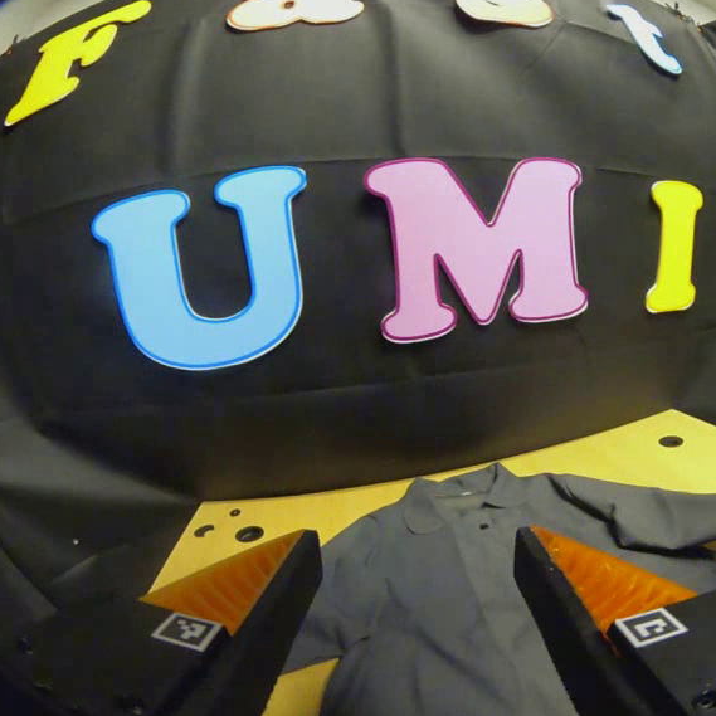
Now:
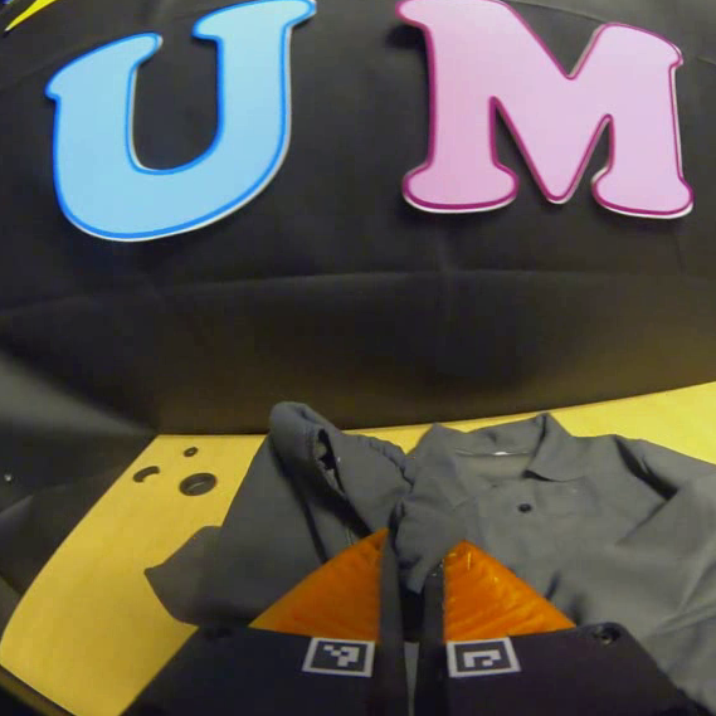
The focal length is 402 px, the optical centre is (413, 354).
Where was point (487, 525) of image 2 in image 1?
[460, 539]
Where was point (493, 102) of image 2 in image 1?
[436, 257]
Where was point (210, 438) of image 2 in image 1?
[247, 501]
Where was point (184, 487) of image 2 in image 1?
[239, 537]
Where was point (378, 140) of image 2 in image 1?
[358, 283]
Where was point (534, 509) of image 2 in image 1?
[490, 526]
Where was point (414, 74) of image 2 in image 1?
[381, 235]
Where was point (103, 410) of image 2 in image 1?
[154, 485]
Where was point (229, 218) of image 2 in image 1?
[266, 354]
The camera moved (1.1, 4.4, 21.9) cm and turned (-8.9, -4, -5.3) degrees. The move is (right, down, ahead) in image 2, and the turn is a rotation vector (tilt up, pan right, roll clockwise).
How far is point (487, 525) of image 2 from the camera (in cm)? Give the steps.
Same point in image 1: (460, 539)
Lens distortion: too large to triangulate
Estimated depth ~ 37.0 cm
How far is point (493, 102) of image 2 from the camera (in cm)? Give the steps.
Same point in image 1: (436, 257)
Lens distortion: too large to triangulate
Estimated depth ~ 32.4 cm
